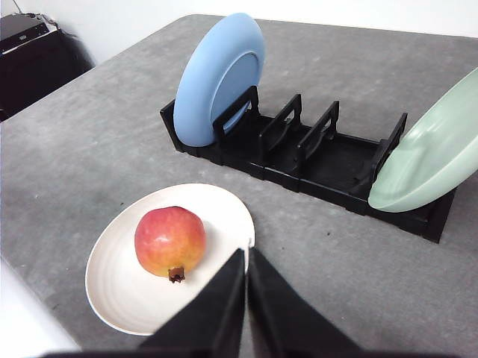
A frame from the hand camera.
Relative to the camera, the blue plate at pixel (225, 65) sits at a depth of 418mm.
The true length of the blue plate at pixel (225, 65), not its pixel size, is 180mm.
